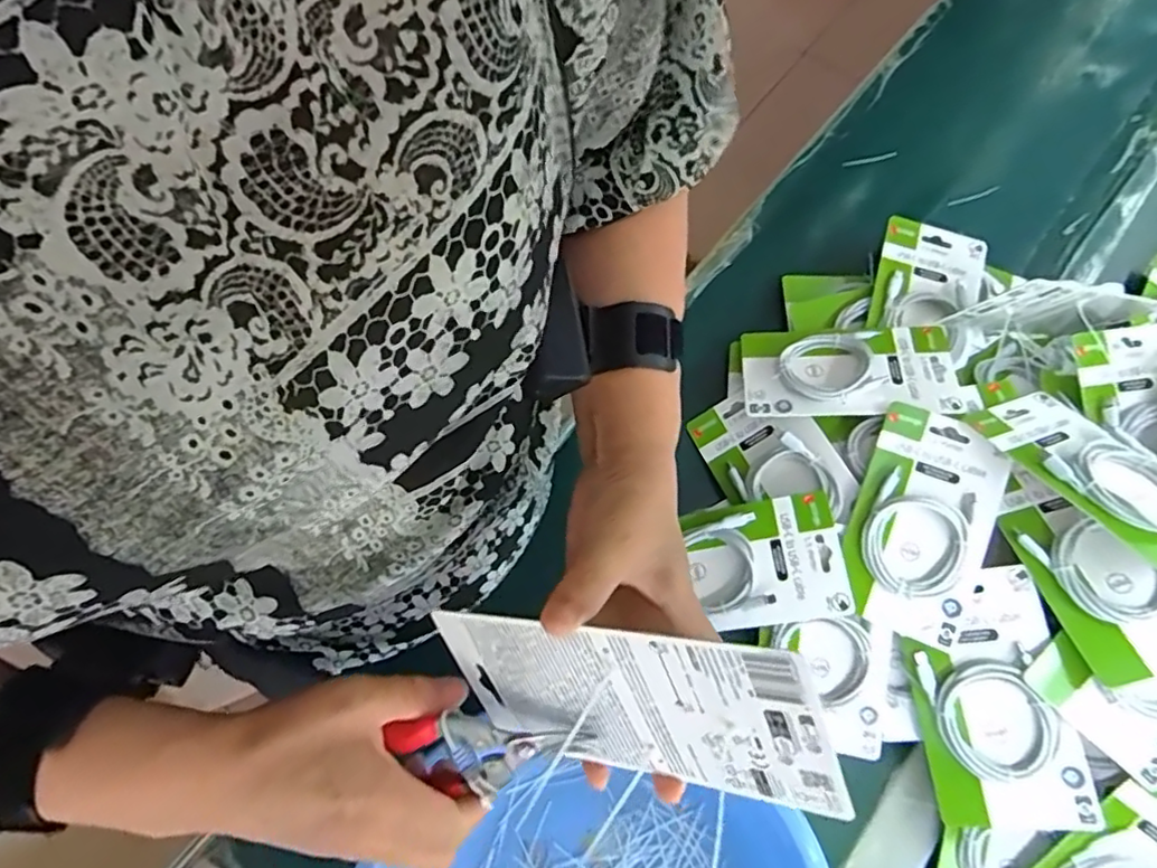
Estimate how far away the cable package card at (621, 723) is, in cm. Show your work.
Edges: (441, 723), (836, 755)
Physical size: about 17.6 cm
Size in the image = sqrt((836 - 441)^2 + (755 - 723)^2) = 396 px
Focal length: about 670 px
Distance from the camera = focal length * physical size / size in the image = 670 * 17.6 / 396 = 29.8 cm
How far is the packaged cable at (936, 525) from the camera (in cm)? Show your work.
Edges: (958, 419), (885, 626)
Physical size: about 17.8 cm
Size in the image = sqrt((958 - 885)^2 + (626 - 419)^2) = 219 px
Distance from the camera = focal length * physical size / size in the image = 670 * 17.8 / 219 = 54.5 cm
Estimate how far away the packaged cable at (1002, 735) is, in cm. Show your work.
Edges: (902, 642), (1102, 828)
Physical size: about 20.5 cm
Size in the image = sqrt((1102 - 902)^2 + (828 - 642)^2) = 273 px
Distance from the camera = focal length * physical size / size in the image = 670 * 20.5 / 273 = 50.3 cm
